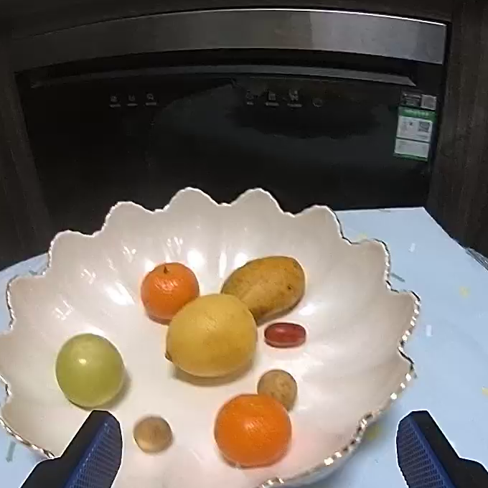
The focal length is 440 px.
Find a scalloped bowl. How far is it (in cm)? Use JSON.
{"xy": [378, 280], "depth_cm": 31.1}
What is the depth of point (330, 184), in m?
0.557
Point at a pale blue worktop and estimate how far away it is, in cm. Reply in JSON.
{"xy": [479, 357], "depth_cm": 31.7}
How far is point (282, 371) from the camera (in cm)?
28.3
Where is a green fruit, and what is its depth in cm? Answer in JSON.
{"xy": [89, 371], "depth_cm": 26.3}
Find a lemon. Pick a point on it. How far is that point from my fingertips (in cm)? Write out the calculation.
Where the fingertips would meet: at (258, 415), depth ≈ 13.1 cm
Lemon: at (211, 334), depth ≈ 27.8 cm
Forward = object depth - fingertip depth = 27.8 - 13.1 = 14.7 cm
Right of the fingertips ≈ -3.0 cm
Down from the fingertips ≈ -1.3 cm
Distance = √(forward² + right² + down²) = √(14.7² + (-3.0)² + (-1.3)²) = 15.1 cm
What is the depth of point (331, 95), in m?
0.477
